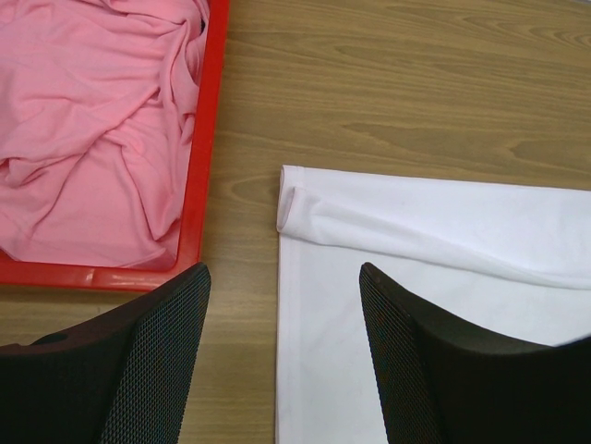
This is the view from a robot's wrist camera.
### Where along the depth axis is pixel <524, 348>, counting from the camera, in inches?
2.5 inches from the camera.

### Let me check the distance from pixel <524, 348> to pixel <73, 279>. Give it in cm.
22.6 centimeters

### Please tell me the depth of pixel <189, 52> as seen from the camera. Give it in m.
That's 0.311 meters.

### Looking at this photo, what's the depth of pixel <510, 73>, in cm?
It's 42.0 centimeters away.

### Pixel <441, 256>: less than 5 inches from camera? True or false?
False

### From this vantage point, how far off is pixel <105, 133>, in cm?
Roughly 30.0 centimeters.

